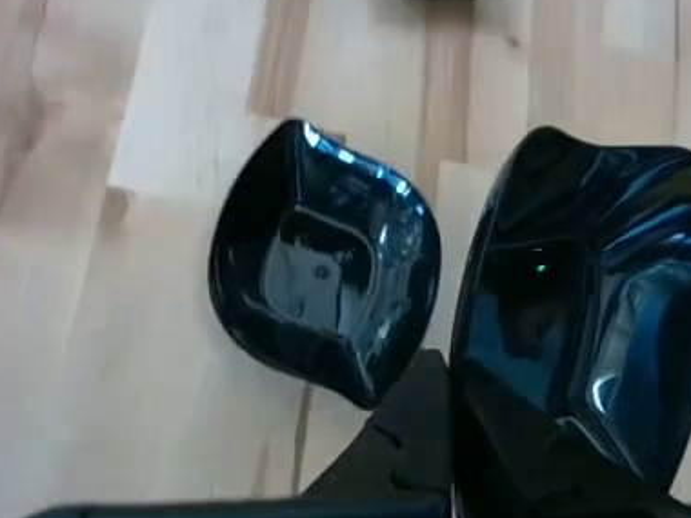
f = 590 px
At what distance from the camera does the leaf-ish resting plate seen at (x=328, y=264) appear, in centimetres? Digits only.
22.2
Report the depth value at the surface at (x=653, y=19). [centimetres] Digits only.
32.1
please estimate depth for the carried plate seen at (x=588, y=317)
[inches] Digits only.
4.6
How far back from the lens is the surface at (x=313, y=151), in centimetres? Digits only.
22.8
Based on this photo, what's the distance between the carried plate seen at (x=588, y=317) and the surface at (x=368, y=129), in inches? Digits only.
6.5
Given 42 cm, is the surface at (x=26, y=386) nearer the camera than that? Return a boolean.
True
